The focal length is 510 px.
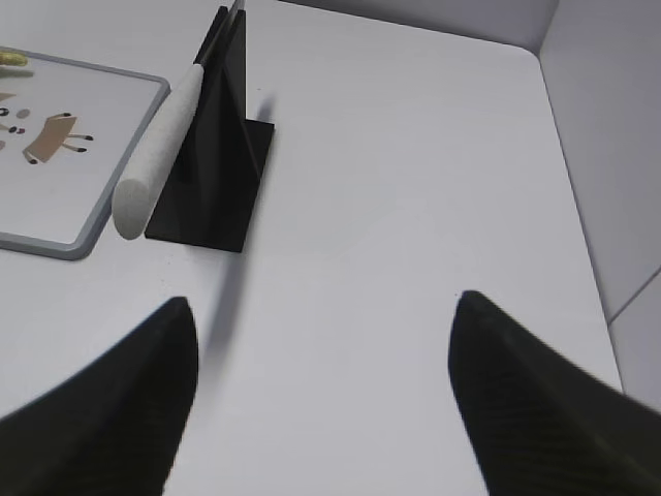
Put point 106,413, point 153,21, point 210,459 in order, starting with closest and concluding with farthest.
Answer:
point 106,413
point 210,459
point 153,21

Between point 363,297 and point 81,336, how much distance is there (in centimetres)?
20.7

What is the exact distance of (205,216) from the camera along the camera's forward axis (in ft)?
1.299

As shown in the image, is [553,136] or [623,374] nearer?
[623,374]

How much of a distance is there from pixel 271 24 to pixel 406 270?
36.3 centimetres

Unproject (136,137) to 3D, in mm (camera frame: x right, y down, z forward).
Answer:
(-179, -83, 466)

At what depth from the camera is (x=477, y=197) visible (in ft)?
1.613

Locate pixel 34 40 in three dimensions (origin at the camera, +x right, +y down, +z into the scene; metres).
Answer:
(-0.310, -0.196, 0.531)

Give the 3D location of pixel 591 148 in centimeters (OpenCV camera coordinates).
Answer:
(25.1, -7.8, 49.6)

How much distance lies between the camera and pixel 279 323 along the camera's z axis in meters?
0.384

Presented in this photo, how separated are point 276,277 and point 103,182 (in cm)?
16.9

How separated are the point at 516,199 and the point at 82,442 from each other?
1.585 ft

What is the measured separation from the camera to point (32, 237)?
38.8cm

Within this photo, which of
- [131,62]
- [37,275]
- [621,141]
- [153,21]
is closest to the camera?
[37,275]

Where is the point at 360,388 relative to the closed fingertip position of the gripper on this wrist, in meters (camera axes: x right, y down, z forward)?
(0.022, 0.088, 0.242)

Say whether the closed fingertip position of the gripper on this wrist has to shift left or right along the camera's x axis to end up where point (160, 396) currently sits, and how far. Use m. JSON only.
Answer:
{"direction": "left", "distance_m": 0.031}

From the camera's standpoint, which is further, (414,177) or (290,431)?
(414,177)

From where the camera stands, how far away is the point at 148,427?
9.1 centimetres

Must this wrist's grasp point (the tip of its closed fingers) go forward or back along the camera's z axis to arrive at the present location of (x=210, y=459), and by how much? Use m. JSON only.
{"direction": "forward", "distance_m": 0.200}

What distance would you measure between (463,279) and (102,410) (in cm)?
38.6

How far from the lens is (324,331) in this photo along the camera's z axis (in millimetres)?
385

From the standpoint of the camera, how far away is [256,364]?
36.2 centimetres

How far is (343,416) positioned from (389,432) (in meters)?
0.033

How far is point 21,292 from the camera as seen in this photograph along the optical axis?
0.369 metres

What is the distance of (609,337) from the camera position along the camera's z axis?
42.1cm

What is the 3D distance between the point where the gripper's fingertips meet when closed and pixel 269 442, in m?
0.243

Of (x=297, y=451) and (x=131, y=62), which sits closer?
(x=297, y=451)
